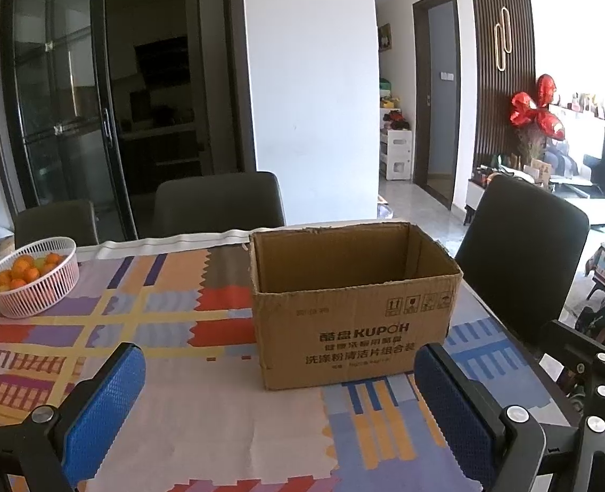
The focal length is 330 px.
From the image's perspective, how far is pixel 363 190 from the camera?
1.61 metres

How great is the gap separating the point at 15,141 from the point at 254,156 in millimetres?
1471

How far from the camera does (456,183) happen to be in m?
2.69

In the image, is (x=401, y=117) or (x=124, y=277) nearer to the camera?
(x=124, y=277)

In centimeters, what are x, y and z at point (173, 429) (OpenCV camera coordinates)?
(-14.7, 21.5, 31.8)

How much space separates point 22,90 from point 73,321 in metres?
1.72

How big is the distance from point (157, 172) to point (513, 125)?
11.506ft

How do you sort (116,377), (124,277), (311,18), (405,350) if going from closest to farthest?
(116,377)
(405,350)
(124,277)
(311,18)

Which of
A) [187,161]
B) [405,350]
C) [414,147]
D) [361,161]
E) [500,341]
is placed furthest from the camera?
[414,147]

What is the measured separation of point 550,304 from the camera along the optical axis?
631mm

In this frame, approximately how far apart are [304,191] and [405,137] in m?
2.45

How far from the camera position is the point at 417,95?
3.21 metres

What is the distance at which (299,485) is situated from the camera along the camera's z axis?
0.26m

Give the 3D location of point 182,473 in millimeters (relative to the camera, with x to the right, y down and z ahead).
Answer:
(-122, 240, 267)

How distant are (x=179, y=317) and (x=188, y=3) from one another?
5.390 ft

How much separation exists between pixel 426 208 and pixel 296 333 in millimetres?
2894

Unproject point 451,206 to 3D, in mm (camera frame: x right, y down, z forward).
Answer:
(1385, -366, 2797)

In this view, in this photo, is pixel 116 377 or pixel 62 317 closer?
pixel 116 377

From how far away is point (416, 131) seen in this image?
11.136 feet

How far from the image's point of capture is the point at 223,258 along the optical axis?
68.5cm

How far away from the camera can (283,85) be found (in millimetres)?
1333

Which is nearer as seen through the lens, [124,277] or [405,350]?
[405,350]

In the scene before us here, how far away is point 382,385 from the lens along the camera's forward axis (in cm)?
38.0
